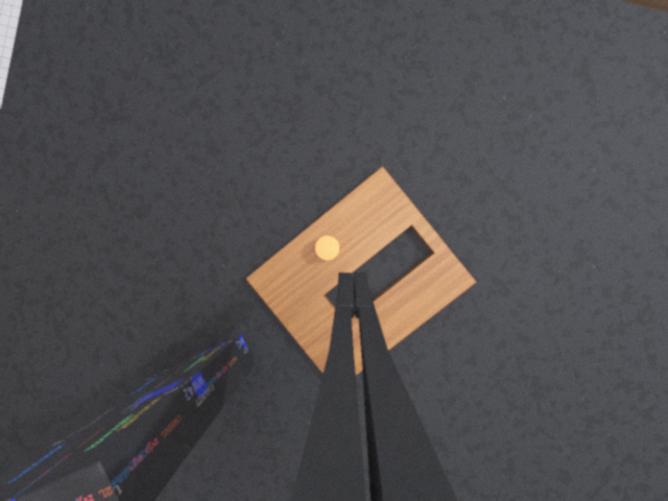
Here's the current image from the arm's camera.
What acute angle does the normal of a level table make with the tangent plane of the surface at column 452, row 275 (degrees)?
90 degrees.

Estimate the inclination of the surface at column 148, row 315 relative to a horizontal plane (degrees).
0 degrees.

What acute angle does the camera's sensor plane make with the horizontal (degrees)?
3 degrees.

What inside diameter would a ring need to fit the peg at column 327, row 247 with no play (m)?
0.02 metres.

